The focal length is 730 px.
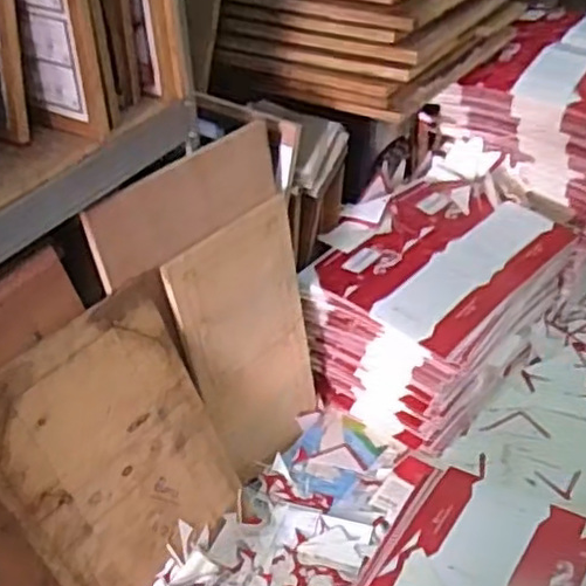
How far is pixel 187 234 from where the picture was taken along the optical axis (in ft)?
4.432

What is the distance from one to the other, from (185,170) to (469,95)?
883 millimetres

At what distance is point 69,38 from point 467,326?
88.4cm

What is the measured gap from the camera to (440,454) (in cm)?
161.5

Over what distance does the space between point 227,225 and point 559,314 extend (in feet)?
3.383

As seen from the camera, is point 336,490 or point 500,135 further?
point 500,135

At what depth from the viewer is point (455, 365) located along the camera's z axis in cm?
149.8

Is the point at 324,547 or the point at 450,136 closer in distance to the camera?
the point at 324,547

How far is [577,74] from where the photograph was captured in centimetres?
188.5

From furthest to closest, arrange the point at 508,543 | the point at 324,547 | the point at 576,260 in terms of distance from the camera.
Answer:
the point at 576,260 > the point at 324,547 > the point at 508,543

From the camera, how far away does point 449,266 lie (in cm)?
166.5

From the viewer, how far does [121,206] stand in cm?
123.5

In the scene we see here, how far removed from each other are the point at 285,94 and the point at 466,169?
1.735 feet

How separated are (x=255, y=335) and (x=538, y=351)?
80.4cm

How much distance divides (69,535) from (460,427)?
3.097 feet

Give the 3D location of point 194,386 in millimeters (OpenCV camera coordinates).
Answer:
(-185, 179, 1368)

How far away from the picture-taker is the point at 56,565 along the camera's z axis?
1144 millimetres

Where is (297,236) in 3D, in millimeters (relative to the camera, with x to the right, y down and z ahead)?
(7, -106, 1618)

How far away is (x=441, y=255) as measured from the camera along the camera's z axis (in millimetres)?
1696

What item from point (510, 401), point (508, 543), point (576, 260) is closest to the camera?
point (508, 543)

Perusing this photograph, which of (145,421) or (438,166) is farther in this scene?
(438,166)

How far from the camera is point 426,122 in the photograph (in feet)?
6.590

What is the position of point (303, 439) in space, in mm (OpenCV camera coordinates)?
(24, 342, 1679)
